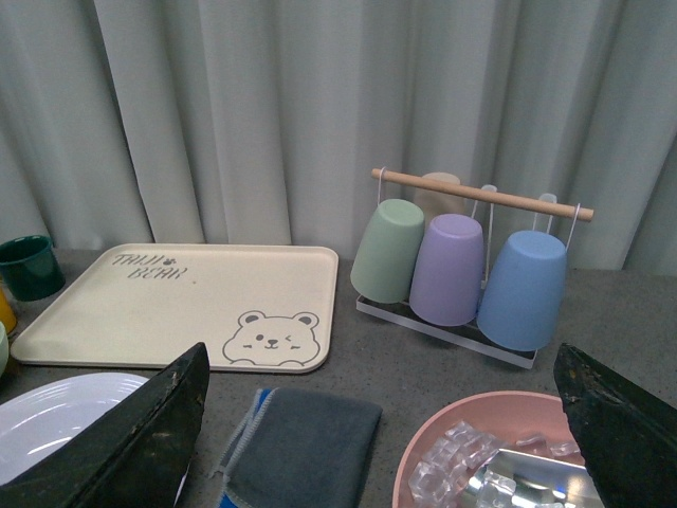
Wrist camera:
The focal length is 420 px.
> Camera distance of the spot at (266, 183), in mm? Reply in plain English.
Looking through the camera, the spot at (266, 183) is about 635 millimeters away.
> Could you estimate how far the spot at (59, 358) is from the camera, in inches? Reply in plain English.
The depth of the spot at (59, 358) is 19.7 inches.
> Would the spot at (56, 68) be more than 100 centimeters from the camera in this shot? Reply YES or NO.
NO
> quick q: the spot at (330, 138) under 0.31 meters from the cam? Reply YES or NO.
NO
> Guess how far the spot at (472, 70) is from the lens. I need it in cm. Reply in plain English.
The z-distance from the camera to the spot at (472, 70) is 53.6 centimeters.
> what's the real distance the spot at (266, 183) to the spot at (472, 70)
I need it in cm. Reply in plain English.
Measured in 3D, the distance from the spot at (266, 183) to the spot at (472, 70) is 32.4 centimeters.
